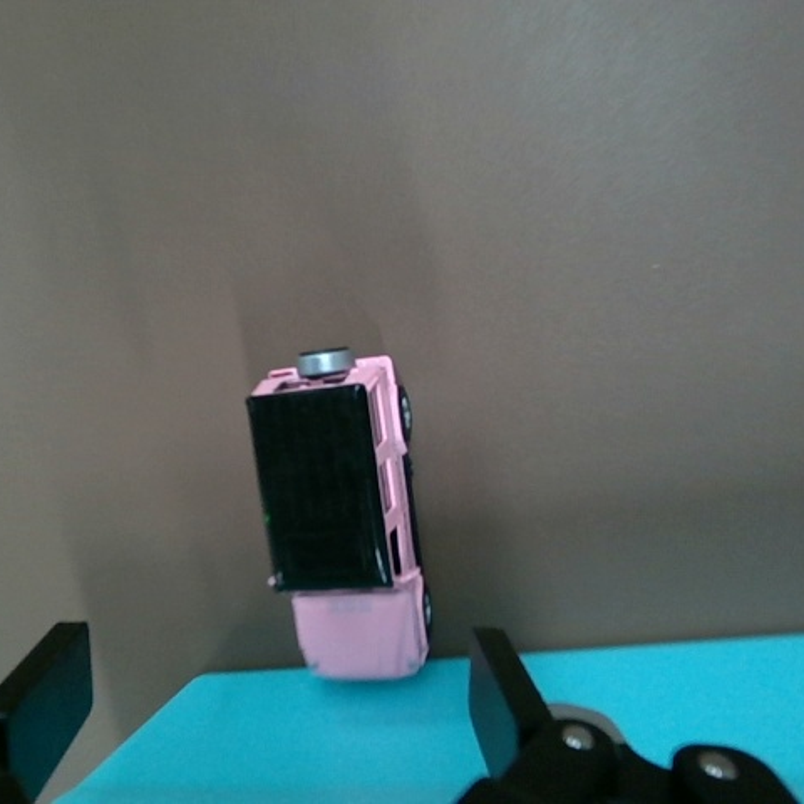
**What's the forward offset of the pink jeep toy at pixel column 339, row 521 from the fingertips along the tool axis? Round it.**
0.06 m

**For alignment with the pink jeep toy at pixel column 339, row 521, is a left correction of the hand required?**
No

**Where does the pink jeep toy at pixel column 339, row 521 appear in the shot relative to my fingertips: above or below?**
Above

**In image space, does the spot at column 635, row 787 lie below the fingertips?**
Yes

